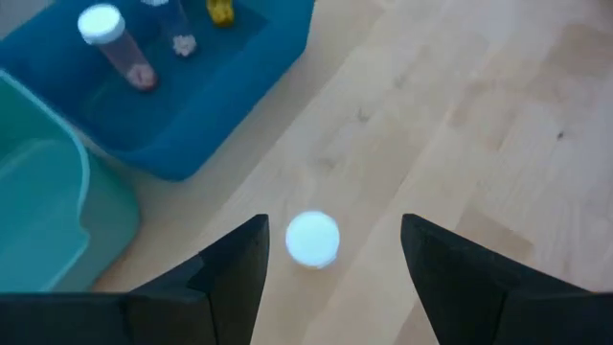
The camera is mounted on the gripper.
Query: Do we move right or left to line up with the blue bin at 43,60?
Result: Left.
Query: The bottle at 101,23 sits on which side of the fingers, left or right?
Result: Left.
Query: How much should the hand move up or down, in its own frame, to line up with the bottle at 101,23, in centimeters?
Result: 7.9 centimeters up.
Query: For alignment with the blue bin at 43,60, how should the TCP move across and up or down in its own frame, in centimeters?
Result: 18.7 centimeters to the left and 5.7 centimeters up.
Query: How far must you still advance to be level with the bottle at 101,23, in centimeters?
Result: 11.8 centimeters.
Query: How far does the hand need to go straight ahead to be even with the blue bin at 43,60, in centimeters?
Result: 12.1 centimeters.
